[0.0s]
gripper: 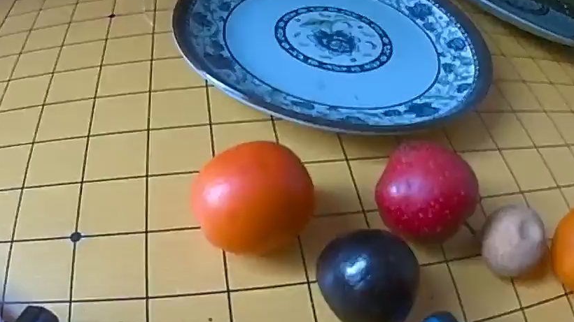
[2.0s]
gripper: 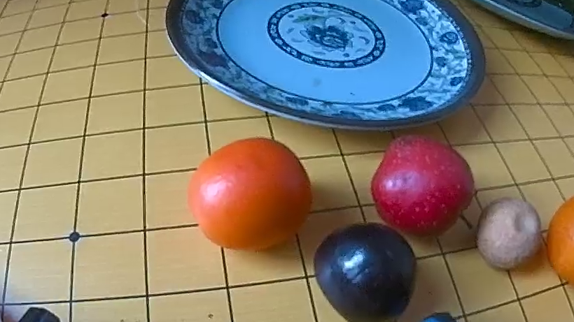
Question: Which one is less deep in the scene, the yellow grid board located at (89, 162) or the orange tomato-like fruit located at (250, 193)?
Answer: orange tomato-like fruit

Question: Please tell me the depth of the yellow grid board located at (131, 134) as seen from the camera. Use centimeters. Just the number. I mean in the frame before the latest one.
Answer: 15.7

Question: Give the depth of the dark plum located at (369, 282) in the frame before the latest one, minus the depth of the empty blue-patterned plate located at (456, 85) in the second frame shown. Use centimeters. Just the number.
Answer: -6.3

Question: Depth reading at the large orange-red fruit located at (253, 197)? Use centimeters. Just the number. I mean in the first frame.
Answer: 10.8

